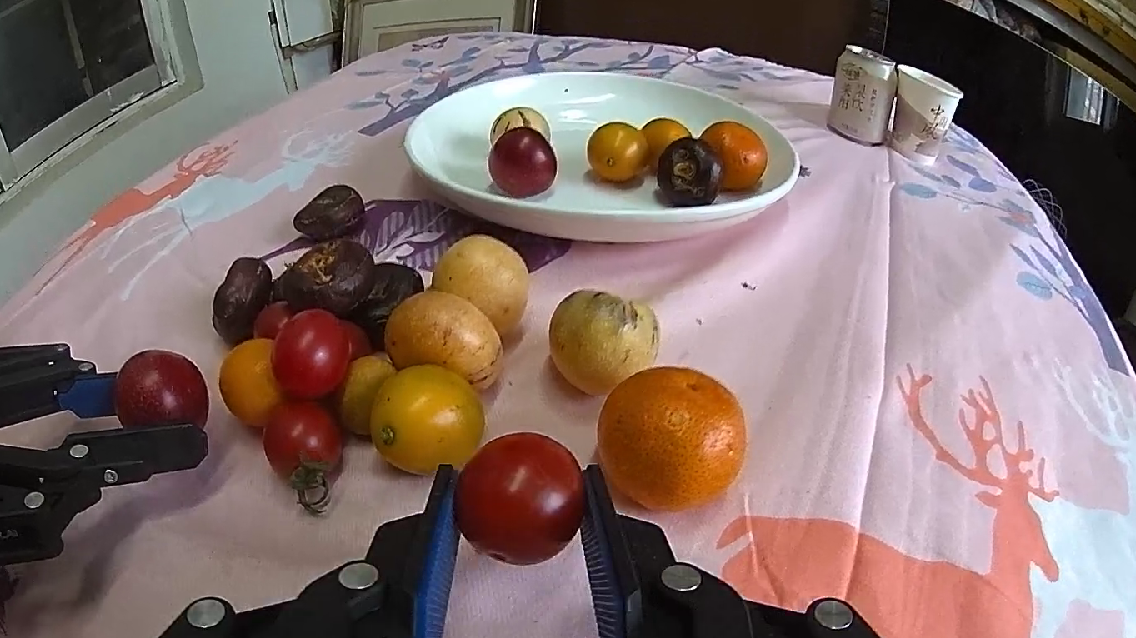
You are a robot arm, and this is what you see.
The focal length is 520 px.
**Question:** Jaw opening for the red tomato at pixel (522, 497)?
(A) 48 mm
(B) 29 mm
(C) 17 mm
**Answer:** (B) 29 mm

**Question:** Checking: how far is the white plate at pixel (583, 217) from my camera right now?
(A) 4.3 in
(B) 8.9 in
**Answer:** (B) 8.9 in

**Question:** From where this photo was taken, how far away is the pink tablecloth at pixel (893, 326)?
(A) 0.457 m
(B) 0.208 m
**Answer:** (B) 0.208 m

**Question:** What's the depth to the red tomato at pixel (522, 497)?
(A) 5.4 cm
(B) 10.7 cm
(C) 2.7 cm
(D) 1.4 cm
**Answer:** (B) 10.7 cm

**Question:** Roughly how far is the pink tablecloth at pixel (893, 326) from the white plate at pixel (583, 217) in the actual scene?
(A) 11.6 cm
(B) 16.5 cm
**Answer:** (B) 16.5 cm

